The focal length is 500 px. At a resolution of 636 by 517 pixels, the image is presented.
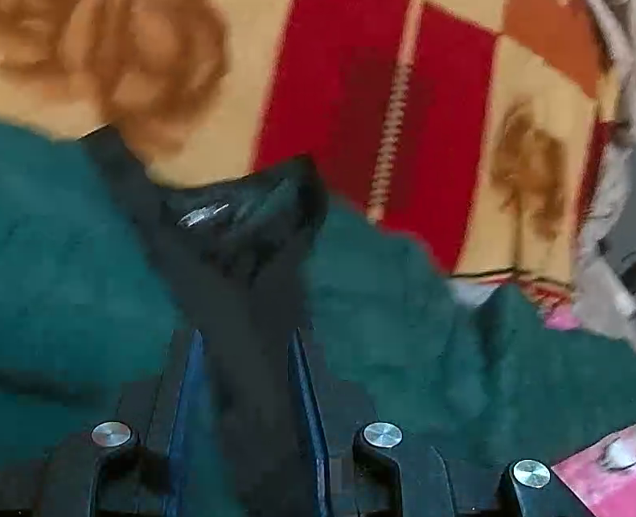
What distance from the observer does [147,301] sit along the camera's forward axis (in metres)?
0.248

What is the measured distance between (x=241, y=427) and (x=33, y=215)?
0.152 m

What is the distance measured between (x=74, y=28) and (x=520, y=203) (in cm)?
53.5

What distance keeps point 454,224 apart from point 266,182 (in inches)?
10.19

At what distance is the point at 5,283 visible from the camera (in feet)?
0.629

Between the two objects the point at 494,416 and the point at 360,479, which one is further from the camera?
the point at 494,416

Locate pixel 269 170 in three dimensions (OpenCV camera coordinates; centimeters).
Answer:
(-3.6, -6.6, 37.0)

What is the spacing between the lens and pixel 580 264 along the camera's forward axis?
840 mm

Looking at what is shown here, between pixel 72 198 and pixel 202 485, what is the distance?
0.167 meters

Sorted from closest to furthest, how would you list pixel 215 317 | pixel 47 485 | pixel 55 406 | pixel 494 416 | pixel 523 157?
pixel 47 485, pixel 55 406, pixel 215 317, pixel 494 416, pixel 523 157

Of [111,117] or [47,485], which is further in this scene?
[111,117]

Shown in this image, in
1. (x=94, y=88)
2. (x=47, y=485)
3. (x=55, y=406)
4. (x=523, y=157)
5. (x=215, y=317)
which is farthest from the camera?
(x=523, y=157)

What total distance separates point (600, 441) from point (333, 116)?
46.4 centimetres

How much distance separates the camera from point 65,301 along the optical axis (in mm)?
211

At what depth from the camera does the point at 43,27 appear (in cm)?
27.5

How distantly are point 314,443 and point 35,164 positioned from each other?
23.6cm

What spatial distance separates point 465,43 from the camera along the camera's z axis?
0.488m

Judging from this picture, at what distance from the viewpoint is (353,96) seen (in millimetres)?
429

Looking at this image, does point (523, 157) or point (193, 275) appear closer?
point (193, 275)

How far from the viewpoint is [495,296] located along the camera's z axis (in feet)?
1.396

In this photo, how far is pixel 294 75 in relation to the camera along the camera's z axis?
0.391 m

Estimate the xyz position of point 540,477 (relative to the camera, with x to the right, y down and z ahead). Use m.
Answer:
(0.040, 0.038, 0.075)

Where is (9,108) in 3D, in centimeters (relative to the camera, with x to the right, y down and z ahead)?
(-20.5, -10.0, 27.5)
